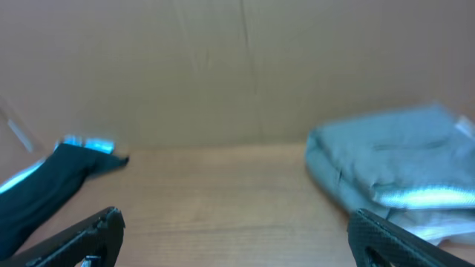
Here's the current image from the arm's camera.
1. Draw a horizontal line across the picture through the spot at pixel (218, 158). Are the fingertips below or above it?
In the picture, the fingertips are below the spot at pixel (218, 158).
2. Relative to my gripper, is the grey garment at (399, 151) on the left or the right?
Right, no doubt.
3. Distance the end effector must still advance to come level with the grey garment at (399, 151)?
Estimated 30.0cm.
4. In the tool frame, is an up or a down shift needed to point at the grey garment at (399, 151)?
Shift down.
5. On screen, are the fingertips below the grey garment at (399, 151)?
Yes.
